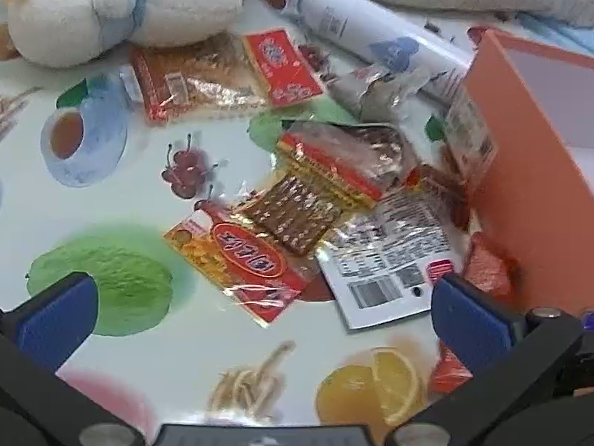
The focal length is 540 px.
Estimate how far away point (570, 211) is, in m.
0.315
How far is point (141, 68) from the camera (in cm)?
46.9
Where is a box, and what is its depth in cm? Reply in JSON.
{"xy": [582, 139], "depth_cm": 53.7}
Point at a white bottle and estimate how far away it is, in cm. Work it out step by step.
Pixel: (332, 13)
Edge pixels: (365, 60), (391, 10)
Size in pixels = √((391 - 365)² + (60 - 10)²) = 56 px
True size ≈ 6.0 cm
Distance from the camera = focal length × true size / size in pixels = 540 × 6.0 / 56 = 57.9 cm
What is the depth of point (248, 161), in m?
0.429
